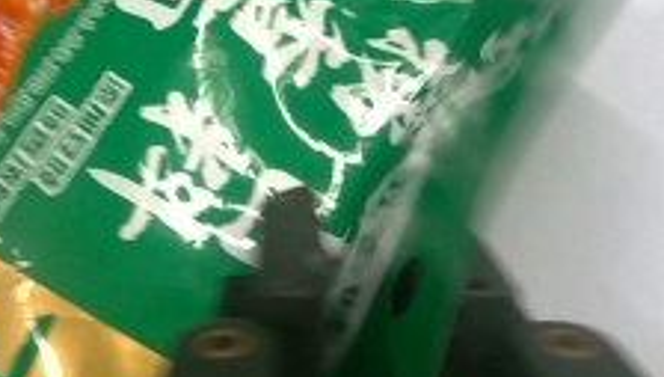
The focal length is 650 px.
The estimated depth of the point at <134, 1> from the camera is 138 millimetres.
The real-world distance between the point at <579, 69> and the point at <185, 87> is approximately 86 millimetres.
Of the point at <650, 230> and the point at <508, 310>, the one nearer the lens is the point at <508, 310>.
